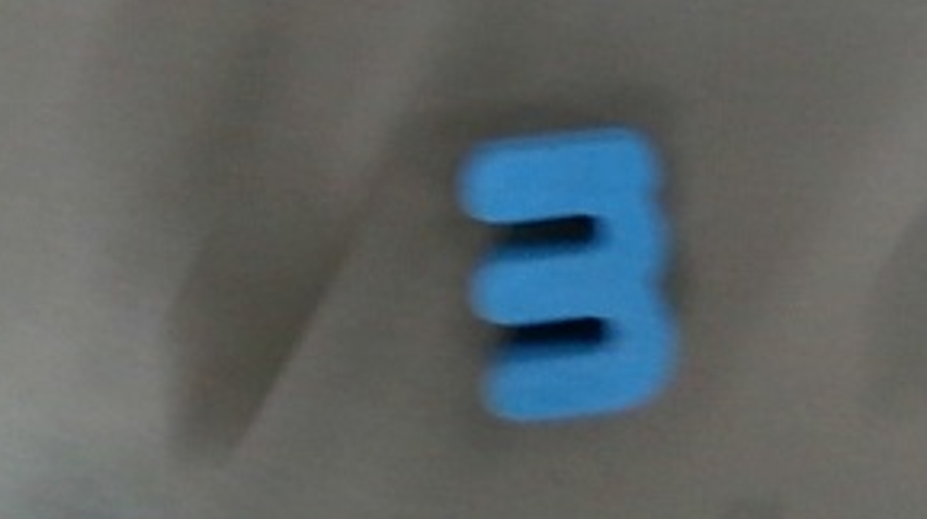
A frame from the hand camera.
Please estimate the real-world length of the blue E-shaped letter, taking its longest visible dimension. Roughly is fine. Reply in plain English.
Around 37 millimeters long.
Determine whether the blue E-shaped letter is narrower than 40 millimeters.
Yes.
